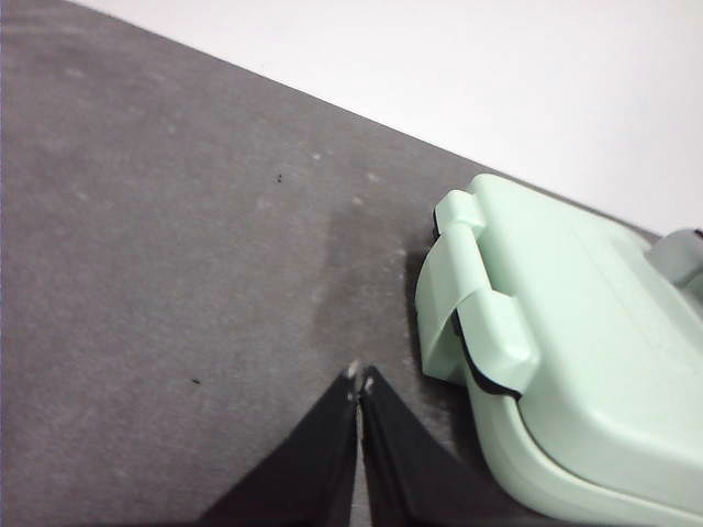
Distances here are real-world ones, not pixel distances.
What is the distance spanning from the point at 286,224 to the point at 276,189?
0.054 meters

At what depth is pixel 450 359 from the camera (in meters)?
0.297

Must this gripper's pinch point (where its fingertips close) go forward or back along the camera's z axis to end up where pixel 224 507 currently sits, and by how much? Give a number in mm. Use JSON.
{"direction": "back", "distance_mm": 54}

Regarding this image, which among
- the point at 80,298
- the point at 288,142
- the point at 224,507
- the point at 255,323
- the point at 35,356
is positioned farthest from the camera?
the point at 288,142

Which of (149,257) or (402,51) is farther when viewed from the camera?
(402,51)

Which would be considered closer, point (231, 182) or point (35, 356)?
point (35, 356)

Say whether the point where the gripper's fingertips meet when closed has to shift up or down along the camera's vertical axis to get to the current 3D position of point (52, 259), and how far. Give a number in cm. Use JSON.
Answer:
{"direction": "up", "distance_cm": 3.2}

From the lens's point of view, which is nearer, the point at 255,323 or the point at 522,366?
the point at 522,366

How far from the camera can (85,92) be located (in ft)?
1.443

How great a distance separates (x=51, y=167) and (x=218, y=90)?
0.266 meters

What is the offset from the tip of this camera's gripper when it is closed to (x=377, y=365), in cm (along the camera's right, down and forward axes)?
(1.0, 3.2, 18.3)

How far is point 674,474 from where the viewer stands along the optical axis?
0.210m

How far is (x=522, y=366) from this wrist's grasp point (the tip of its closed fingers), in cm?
13.2

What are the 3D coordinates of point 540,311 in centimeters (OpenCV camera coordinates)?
(9.2, 2.4, 25.4)

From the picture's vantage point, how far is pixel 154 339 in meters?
0.258

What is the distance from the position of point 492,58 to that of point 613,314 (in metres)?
0.481

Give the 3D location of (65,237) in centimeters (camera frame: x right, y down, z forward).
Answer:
(-17.1, -1.5, 29.1)

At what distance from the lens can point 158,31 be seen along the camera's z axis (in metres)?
0.636

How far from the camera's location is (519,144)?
0.720 m

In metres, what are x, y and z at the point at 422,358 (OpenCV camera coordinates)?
(0.041, 0.061, 0.324)

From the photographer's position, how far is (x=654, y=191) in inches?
29.85

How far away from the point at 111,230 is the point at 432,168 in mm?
414

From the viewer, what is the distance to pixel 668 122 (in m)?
0.699

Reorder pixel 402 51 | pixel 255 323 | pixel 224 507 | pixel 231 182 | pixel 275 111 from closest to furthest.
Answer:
pixel 224 507, pixel 255 323, pixel 231 182, pixel 275 111, pixel 402 51

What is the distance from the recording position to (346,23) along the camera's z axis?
2.070ft

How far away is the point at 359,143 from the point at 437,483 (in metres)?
0.560

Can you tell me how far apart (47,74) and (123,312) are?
302 mm
